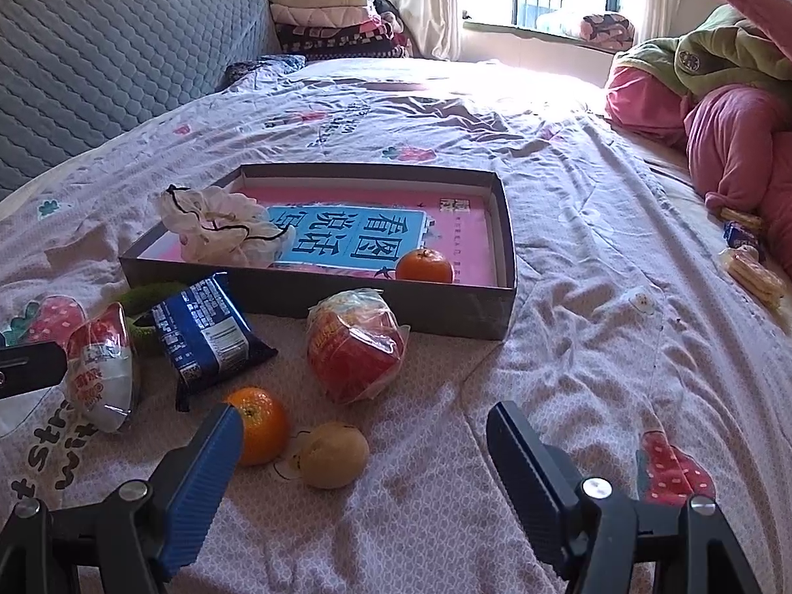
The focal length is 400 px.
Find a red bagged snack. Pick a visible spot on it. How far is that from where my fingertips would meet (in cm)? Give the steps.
Where the fingertips would meet: at (371, 412), depth ≈ 12.9 cm
Red bagged snack: at (355, 339), depth ≈ 18.0 cm
Forward = object depth - fingertip depth = 18.0 - 12.9 = 5.1 cm
Right of the fingertips ≈ -0.7 cm
Down from the fingertips ≈ -2.0 cm
Total distance = sqrt(forward^2 + right^2 + down^2) = sqrt(5.1^2 + (-0.7)^2 + (-2.0)^2) = 5.5 cm
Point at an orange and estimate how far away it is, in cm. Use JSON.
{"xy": [265, 418], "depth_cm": 18.5}
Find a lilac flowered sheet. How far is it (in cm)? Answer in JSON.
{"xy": [410, 580], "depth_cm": 13.6}
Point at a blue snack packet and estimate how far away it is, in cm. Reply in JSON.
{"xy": [207, 339], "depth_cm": 21.2}
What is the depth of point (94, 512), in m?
0.063
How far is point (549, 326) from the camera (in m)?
0.253
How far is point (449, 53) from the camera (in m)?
2.266
